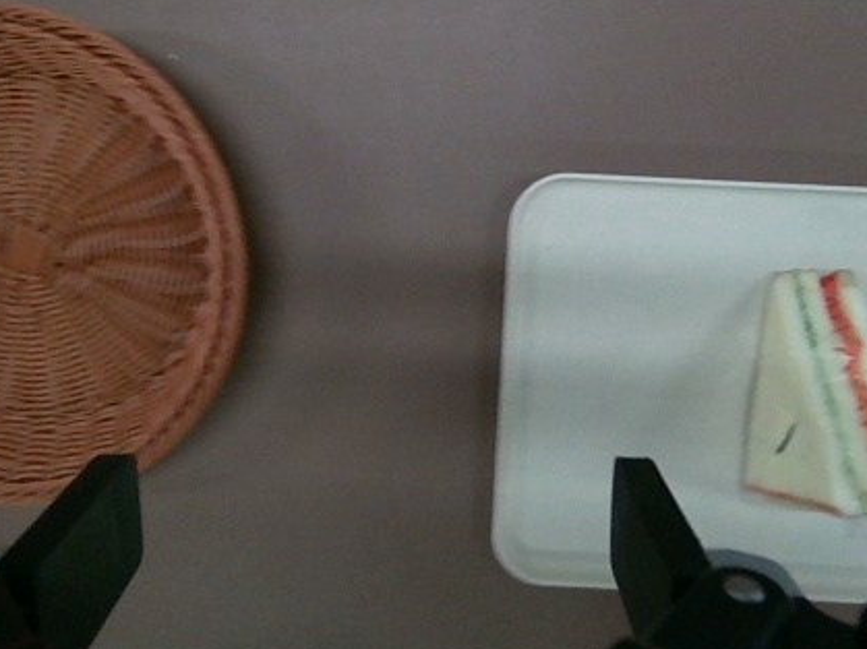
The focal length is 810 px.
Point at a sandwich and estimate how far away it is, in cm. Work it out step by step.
Position in the image: (830, 395)
Opposite edges: (829, 273), (829, 511)
Size in pixels = 511 - 273 = 238 px
True size ~ 13.8 cm
Depth = focal length * true size / size in pixels = 810 * 13.8 / 238 = 47.0 cm
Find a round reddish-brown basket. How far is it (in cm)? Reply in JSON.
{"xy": [3, 253], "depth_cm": 49.8}
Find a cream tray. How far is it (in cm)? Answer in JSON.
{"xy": [644, 323], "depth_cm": 49.9}
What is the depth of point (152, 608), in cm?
53.6
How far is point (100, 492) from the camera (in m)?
0.131
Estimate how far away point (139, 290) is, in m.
0.496
